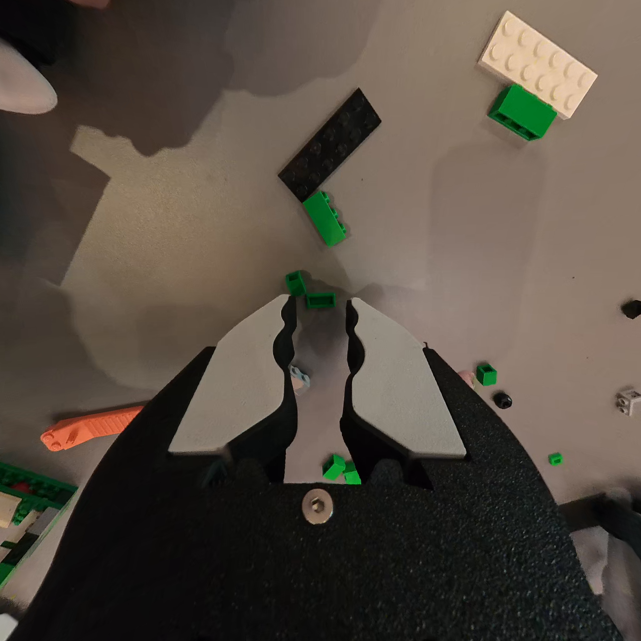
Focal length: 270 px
[request] Estimate the distance between the camera and the point at column 422, row 445. (in cm) Format: JSON
[reply] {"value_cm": 6.4}
[request] The point at column 129, row 443 — depth, in cm? Format: JSON
[reply] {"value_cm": 6.3}
[request] what is distance of the point at column 237, row 238 to the camera
(in cm) Format: JSON
[reply] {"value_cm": 13.7}
[request] Quick one: the point at column 8, row 81 nearer the lens than the point at column 257, row 193? Format: JSON
[reply] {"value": true}
